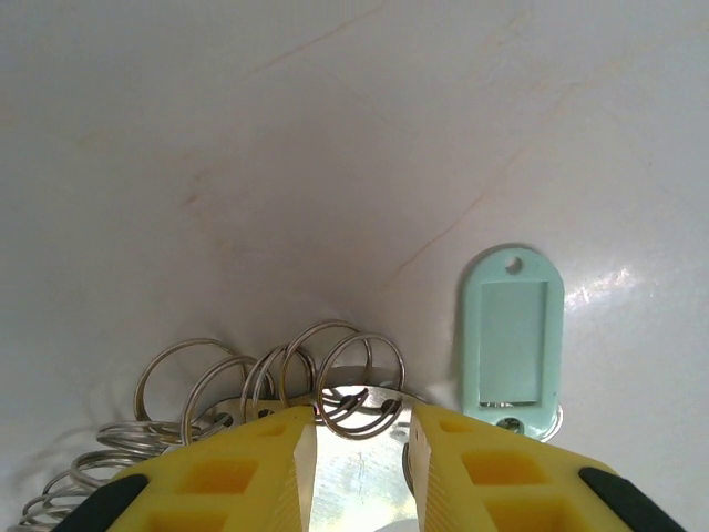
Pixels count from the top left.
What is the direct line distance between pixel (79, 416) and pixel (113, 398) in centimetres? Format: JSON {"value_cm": 1.0}
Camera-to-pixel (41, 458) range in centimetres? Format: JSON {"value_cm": 10.4}
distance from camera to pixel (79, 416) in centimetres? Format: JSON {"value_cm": 10.1}
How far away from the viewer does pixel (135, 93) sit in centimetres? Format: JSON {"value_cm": 8.1}
